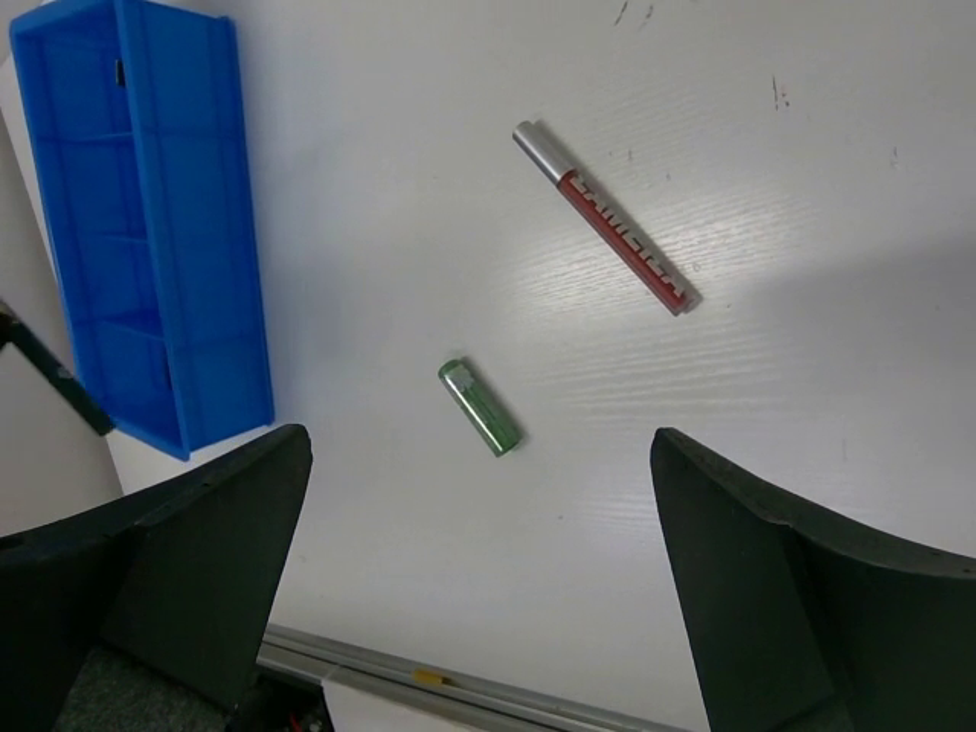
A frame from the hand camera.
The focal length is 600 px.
[request] Quick sanity check: is the green balm stick seen at (490, 418) closer than 0.1 m to the end effector tips?
[reply] No.
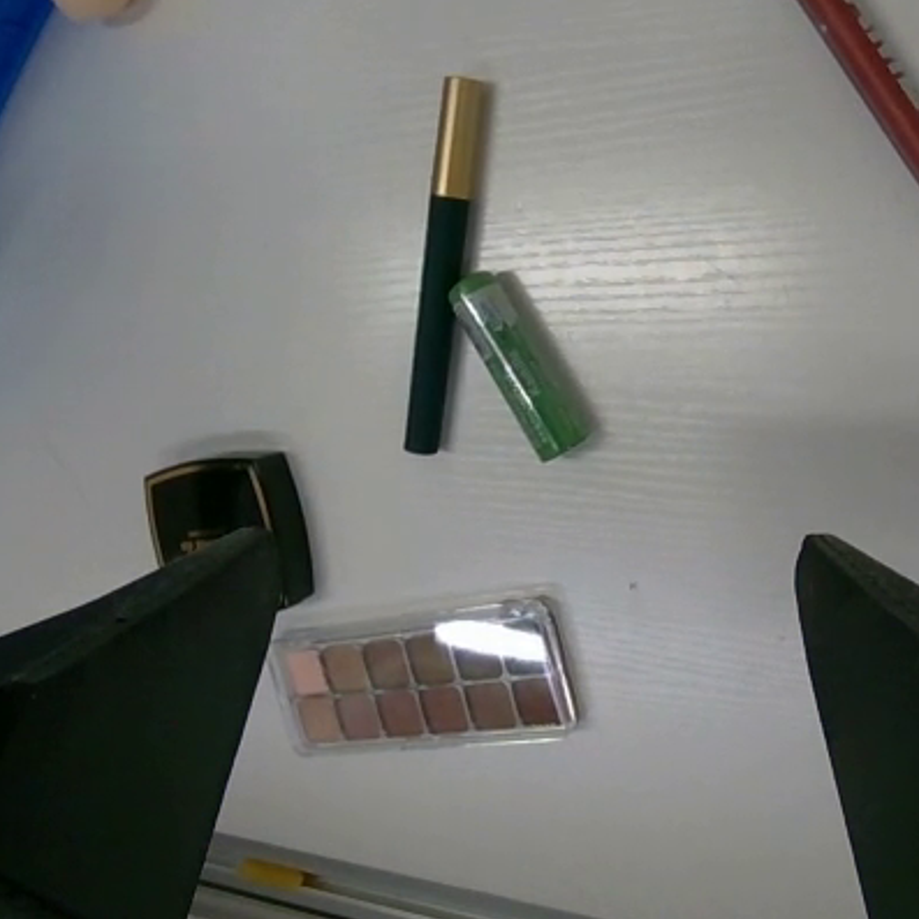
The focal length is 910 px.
[request] Quick sanity check: is the palette seen at (464, 674) closer than 0.1 m to the end effector tips?
[reply] No.
